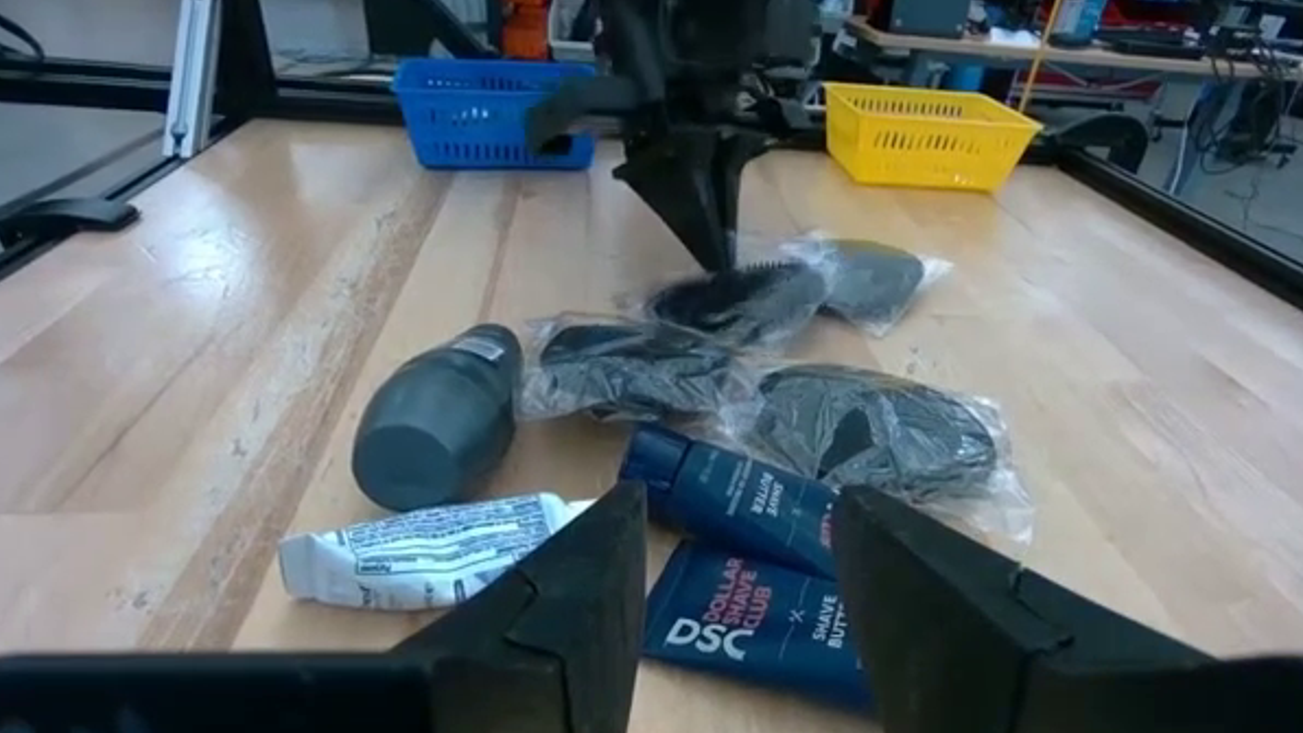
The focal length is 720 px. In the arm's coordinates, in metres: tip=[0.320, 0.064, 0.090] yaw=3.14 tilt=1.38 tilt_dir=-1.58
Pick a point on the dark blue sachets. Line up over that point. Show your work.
Dark blue sachets: at (755, 569)
Spot straight below the gripper: below the image
Gap right in the image ≈ 0.019 m
Gap up in the image ≈ 0.071 m
Image right, in the arm's axes = (cos(yaw), sin(yaw)) = (cos(3.14), sin(3.14)) = (-1.000, 0.002)
Image up, in the arm's axes = (-sin(yaw), cos(yaw)) = (-0.002, -1.000)
Move = gap right × image right + gap up × image up = 0.019 × (-1.000, 0.002) + 0.071 × (-0.002, -1.000) = (-0.019, -0.071) m
New position = tip + move = (0.320, 0.064) + (-0.019, -0.071) = (0.301, -0.007) m
Length of the move = √((-0.019)² + (-0.071)²) = 0.073 m
Lined up before moving (within 0.02 m)? 0.073 ≥ 0.02, so no
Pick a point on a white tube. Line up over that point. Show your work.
White tube: at (431, 550)
Spot straight below the gripper: below the image
Gap right in the image ≈ -0.074 m
Gap up in the image ≈ 0.064 m
Image right, in the arm's axes = (cos(yaw), sin(yaw)) = (cos(3.14), sin(3.14)) = (-1.000, 0.002)
Image up, in the arm's axes = (-sin(yaw), cos(yaw)) = (-0.002, -1.000)
Move = gap right × image right + gap up × image up = -0.074 × (-1.000, 0.002) + 0.064 × (-0.002, -1.000) = (0.074, -0.064) m
New position = tip + move = (0.320, 0.064) + (0.074, -0.064) = (0.394, 0.000) m
Length of the move = √(0.074² + (-0.064)²) = 0.098 m
Lined up before moving (within 0.02 m)? 0.098 ≥ 0.02, so no
